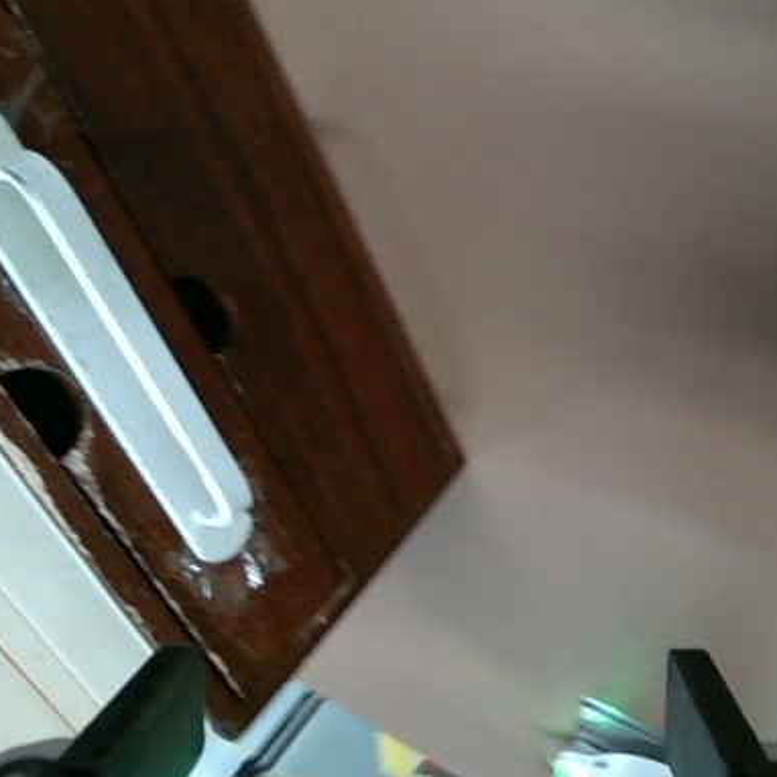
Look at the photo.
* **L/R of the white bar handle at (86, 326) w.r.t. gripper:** left
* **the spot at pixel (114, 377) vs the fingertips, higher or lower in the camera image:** higher
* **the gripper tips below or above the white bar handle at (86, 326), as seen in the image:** below
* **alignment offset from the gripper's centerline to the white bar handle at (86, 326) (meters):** 0.147 left; 0.043 up
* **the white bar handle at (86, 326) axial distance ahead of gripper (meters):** 0.159
